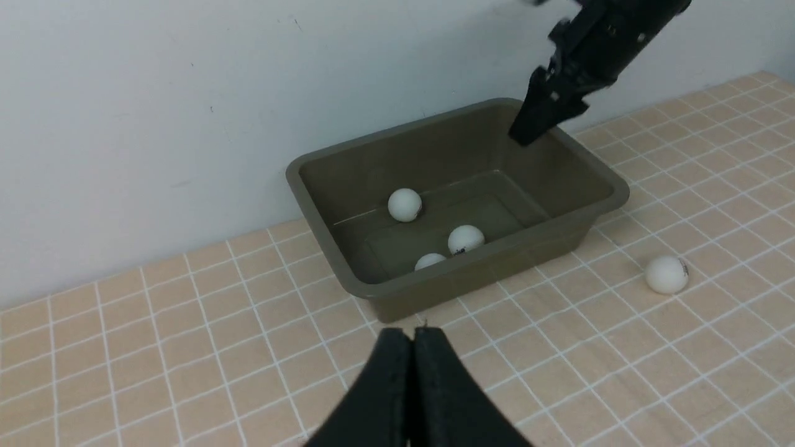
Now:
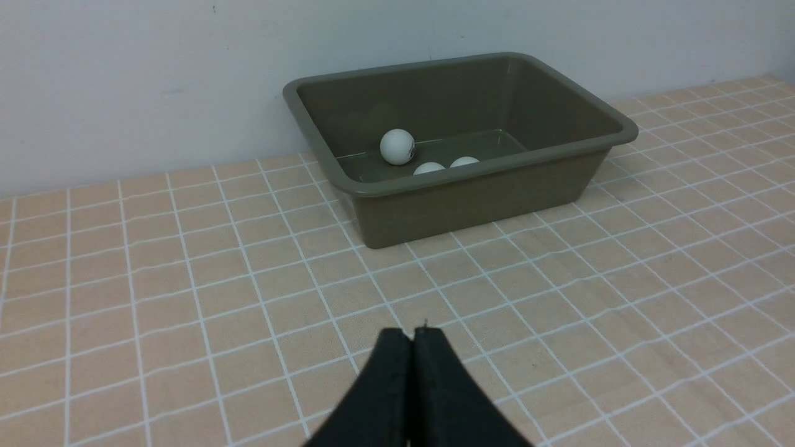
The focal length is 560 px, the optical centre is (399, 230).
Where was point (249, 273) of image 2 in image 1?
[275, 362]
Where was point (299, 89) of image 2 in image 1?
[301, 169]
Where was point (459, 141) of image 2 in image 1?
[461, 187]
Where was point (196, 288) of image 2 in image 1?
[228, 383]
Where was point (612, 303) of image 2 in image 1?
[613, 366]
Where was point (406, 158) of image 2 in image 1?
[413, 216]
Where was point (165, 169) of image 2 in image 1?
[183, 249]
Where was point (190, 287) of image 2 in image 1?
[222, 383]
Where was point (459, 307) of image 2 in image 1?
hidden
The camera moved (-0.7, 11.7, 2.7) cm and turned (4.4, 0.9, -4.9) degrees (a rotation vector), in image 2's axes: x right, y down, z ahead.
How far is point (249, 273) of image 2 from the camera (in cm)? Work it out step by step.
Same point in image 1: (275, 362)
Lens distortion: small
Corrected for the turn = (275, 362) rotated by (-4.4, -0.9, 4.9) degrees = (250, 397)
Parallax in y = 397 - 273 = 124 px
Pixels from centre = 397 - 230 = 167 px
Depth = (focal length × move down - pixels from centre × move ahead) / parallax = (560 × 11.7 - 167 × 2.7) / 124 = (6552 - 450.9) / 124 = 6101.1 / 124 = 49.2 cm
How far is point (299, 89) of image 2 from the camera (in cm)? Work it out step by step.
Same point in image 1: (301, 169)
Lens distortion: small
Corrected for the turn = (301, 169) rotated by (-4.4, -0.9, 4.9) degrees = (296, 204)
Parallax in y = 204 - 89 = 115 px
Pixels from centre = 204 - 230 = -26 px
Depth = (focal length × move down - pixels from centre × move ahead) / parallax = (560 × 11.7 - (-26) × 2.7) / 115 = (6552 - (-70.2)) / 115 = 6622.2 / 115 = 57.6 cm
